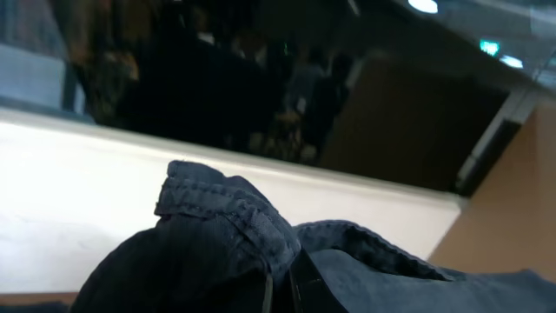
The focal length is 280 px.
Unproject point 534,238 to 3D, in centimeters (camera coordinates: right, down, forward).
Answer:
(70.6, 22.7, 77.6)

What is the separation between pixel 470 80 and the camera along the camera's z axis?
77.4 centimetres

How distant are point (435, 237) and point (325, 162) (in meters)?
0.566

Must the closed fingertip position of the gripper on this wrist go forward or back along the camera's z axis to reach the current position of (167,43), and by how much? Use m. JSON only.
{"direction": "forward", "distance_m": 0.437}

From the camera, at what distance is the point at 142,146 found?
0.533 m

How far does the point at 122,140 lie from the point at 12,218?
0.777 ft

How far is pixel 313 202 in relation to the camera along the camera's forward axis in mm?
730

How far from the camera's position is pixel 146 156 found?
53.7 centimetres

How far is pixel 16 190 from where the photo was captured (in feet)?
1.597

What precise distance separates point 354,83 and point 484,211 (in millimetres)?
634

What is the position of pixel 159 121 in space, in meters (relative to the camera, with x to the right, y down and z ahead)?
(-0.255, -0.075, 0.591)

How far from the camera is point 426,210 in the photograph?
91.2 cm

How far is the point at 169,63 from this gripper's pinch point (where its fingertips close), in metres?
0.547

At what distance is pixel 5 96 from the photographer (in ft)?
1.620

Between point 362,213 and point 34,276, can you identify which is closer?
point 34,276

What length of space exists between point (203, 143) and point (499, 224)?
35.63 inches

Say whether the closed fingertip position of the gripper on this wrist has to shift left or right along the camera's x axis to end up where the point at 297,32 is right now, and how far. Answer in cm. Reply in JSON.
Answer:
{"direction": "right", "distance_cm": 3.6}

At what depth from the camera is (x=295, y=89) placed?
25.39 inches

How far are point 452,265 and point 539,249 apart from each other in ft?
0.849

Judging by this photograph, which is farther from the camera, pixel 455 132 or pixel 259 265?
pixel 455 132

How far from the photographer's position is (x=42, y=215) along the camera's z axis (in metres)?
0.518

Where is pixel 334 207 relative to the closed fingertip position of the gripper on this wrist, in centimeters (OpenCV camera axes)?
(14.5, 10.2, 66.7)

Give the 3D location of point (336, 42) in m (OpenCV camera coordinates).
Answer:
(0.124, -0.254, 0.622)

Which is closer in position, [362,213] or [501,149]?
[362,213]

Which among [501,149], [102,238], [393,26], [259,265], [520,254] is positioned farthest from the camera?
[501,149]

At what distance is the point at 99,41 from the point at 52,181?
0.868 ft

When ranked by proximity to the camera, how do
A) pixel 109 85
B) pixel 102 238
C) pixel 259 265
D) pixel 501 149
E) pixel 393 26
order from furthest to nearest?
pixel 501 149 → pixel 393 26 → pixel 102 238 → pixel 109 85 → pixel 259 265
